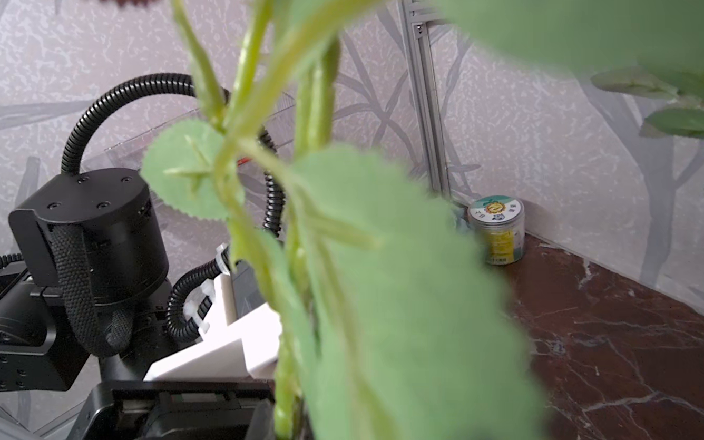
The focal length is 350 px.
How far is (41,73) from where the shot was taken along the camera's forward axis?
1.455 feet

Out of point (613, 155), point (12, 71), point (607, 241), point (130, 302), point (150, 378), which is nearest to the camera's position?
point (150, 378)

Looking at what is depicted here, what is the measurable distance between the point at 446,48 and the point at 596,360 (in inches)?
20.50

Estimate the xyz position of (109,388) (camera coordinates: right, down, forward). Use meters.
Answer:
(-0.091, 0.059, 0.119)

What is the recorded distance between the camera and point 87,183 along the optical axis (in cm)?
17.7

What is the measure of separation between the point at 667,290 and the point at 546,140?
0.252 meters

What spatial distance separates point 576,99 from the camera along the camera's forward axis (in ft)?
1.901

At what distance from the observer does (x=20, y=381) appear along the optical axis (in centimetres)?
18.7

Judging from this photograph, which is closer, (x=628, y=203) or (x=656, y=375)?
(x=656, y=375)

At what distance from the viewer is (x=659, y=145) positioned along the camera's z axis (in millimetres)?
530

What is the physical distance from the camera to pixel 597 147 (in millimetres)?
591

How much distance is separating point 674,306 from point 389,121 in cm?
51.2

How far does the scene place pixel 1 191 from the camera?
0.462m

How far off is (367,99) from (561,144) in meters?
0.337

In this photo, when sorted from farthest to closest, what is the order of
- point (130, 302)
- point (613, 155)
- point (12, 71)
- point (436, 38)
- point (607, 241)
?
point (436, 38)
point (607, 241)
point (613, 155)
point (12, 71)
point (130, 302)

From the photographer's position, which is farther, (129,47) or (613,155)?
(613,155)

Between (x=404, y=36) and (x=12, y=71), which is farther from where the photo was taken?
(x=404, y=36)

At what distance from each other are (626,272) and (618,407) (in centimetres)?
22.2

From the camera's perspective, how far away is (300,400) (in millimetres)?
80

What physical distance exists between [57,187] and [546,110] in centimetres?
65.8

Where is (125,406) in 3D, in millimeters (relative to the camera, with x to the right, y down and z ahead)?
(-85, 65, 119)

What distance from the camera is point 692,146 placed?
0.505m

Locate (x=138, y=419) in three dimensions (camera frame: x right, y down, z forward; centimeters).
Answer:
(-7.9, 6.9, 12.0)
